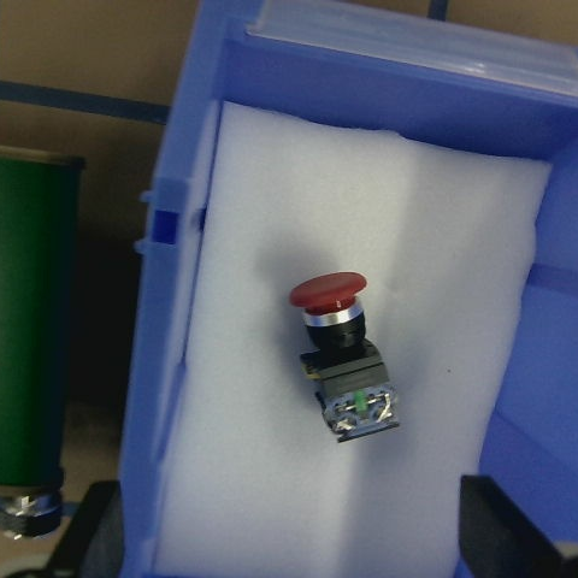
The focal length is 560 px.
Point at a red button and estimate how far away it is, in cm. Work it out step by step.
Location: (324, 294)
Edges: (291, 301), (365, 285)
Apparent size = √((365 - 291)² + (301 - 285)²) = 76 px
True size ≈ 3.6 cm
Distance = focal length × true size / apparent size = 560 × 3.6 / 76 = 26.5 cm
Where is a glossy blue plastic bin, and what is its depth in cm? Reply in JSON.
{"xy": [448, 84], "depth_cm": 24.4}
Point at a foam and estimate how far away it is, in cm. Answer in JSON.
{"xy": [269, 499], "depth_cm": 30.9}
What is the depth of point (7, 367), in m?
0.251
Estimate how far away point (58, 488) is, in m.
0.271
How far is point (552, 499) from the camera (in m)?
0.252
